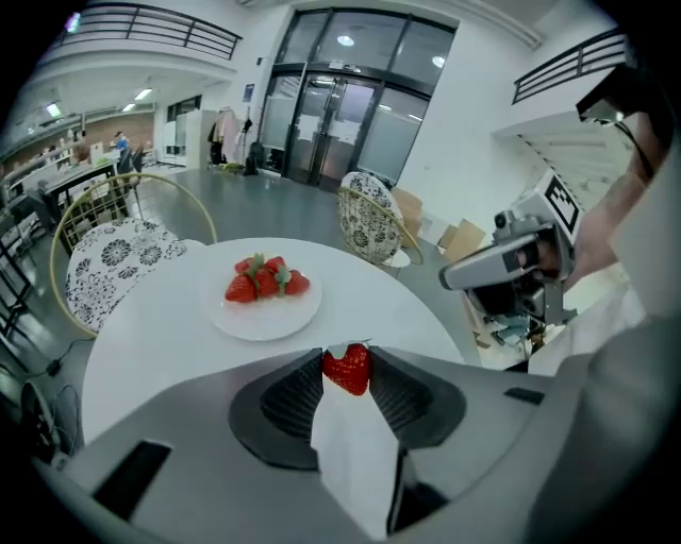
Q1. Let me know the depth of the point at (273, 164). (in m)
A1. 3.27 m

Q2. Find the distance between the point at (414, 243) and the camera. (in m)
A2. 0.56 m

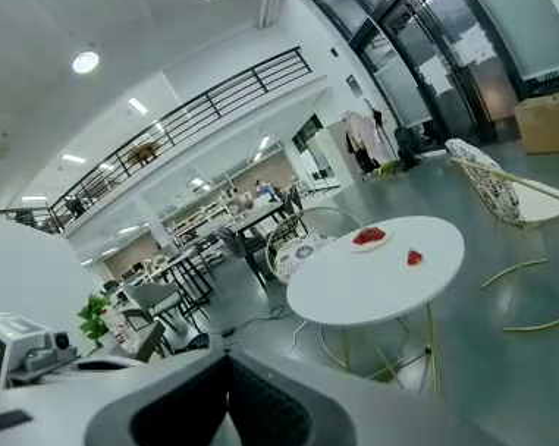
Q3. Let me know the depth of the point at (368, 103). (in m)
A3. 4.21 m

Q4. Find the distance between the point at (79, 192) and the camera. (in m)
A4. 4.29 m

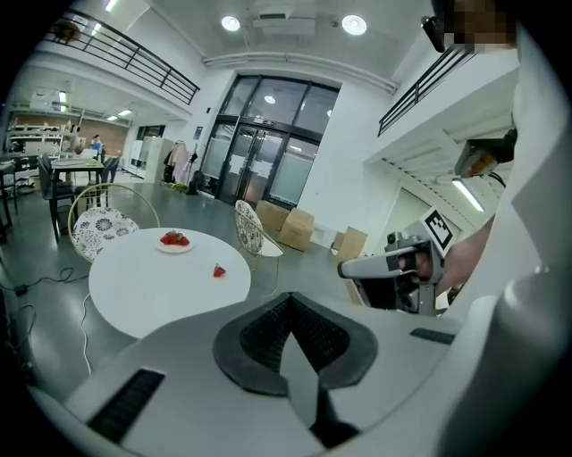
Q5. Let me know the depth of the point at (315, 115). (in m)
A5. 3.10 m

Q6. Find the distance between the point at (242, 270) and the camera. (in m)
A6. 0.45 m

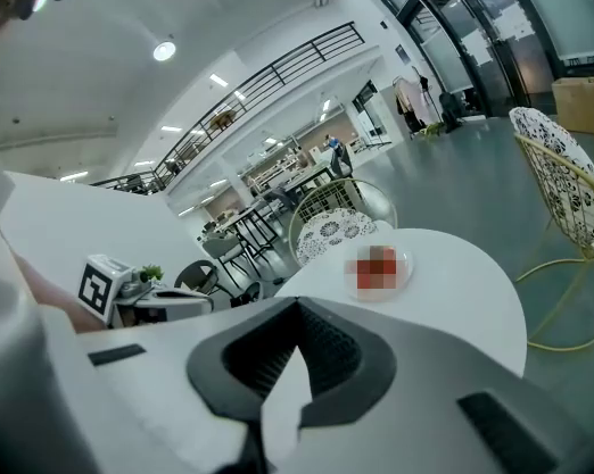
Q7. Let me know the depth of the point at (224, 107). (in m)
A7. 3.77 m

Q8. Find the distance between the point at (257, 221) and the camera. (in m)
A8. 3.29 m

